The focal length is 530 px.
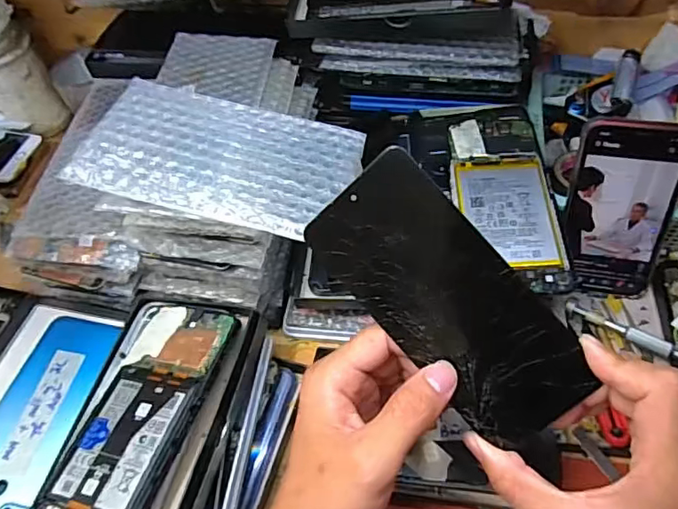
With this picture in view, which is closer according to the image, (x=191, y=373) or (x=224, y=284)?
(x=191, y=373)

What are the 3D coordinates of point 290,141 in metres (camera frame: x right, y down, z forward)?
(-0.032, -0.078, 0.366)

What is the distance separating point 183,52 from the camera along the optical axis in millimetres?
428

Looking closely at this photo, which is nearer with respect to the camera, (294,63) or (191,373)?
(191,373)

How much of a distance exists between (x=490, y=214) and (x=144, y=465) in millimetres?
279

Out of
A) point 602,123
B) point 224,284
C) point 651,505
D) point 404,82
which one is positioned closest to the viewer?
point 651,505

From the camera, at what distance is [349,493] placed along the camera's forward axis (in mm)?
252

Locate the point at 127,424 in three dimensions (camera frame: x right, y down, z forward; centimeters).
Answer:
(-13.2, 10.7, 35.4)

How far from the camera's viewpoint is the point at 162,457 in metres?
0.333

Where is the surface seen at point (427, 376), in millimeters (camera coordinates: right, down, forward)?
(46, 62, 271)

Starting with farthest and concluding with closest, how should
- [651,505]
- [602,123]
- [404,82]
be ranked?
[404,82] → [602,123] → [651,505]

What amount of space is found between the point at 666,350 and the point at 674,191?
116mm

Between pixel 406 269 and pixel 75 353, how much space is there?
0.287 meters

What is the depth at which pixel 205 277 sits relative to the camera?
16.09 inches

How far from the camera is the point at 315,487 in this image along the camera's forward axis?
0.868 feet

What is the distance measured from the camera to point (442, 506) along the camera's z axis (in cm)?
35.3

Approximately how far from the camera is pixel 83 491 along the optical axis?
331 millimetres

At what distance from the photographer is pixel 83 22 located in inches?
22.98

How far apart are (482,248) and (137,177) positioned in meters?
0.217

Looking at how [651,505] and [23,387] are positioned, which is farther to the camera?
[23,387]

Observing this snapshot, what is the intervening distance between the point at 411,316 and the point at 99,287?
0.835 feet

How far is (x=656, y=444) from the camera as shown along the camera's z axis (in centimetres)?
22.8

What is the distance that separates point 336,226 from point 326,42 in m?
0.230
